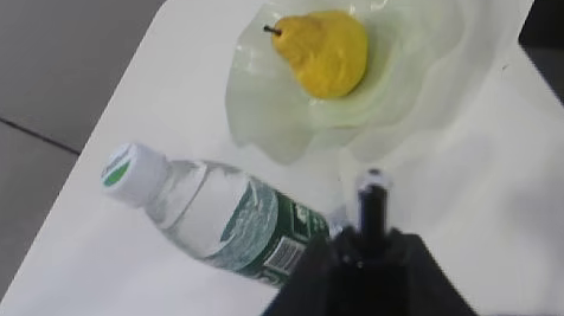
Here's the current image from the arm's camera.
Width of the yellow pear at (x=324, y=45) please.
Around 6.9 centimeters.
